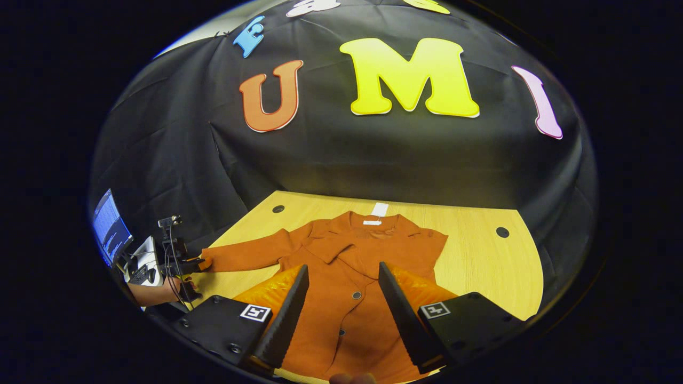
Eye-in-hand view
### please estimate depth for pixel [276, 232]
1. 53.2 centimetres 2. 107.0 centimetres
1. 53.2 centimetres

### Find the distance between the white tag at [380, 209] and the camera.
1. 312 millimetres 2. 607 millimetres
2. 607 millimetres

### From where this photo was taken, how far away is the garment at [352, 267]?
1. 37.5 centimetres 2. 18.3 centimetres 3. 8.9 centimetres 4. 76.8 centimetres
1. 37.5 centimetres

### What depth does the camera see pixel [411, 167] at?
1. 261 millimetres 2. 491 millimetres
2. 491 millimetres

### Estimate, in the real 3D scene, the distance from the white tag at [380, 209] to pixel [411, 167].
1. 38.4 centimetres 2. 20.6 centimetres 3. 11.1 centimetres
2. 20.6 centimetres

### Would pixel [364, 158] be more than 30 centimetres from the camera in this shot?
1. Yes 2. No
1. Yes

